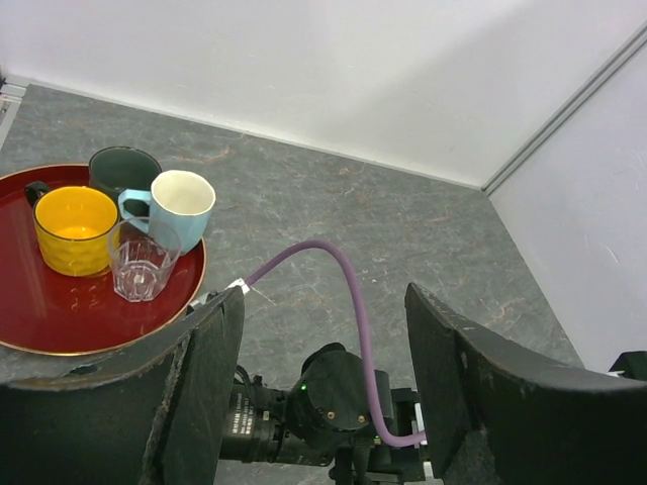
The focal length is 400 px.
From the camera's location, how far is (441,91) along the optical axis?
35.44 inches

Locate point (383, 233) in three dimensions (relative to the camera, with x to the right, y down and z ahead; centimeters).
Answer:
(11.5, -2.1, 84.0)

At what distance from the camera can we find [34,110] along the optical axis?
2.119 ft

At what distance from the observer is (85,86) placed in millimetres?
729

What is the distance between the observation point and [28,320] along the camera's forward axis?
0.456 m

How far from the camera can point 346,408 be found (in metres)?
0.265

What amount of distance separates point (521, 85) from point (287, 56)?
56.2 centimetres

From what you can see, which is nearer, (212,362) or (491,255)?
(212,362)

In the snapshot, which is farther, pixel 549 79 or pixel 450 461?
pixel 549 79

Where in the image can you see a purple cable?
(350, 275)

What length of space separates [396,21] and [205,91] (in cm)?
39.6

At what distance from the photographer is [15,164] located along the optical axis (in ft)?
1.878

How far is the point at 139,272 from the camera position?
19.23 inches

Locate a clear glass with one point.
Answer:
[142,259]

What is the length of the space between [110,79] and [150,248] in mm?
395

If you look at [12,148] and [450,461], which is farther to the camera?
[12,148]

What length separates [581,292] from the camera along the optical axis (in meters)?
0.922

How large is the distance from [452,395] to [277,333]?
1.697 ft

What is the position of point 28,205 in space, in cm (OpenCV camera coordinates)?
(-41.3, -5.3, 53.9)
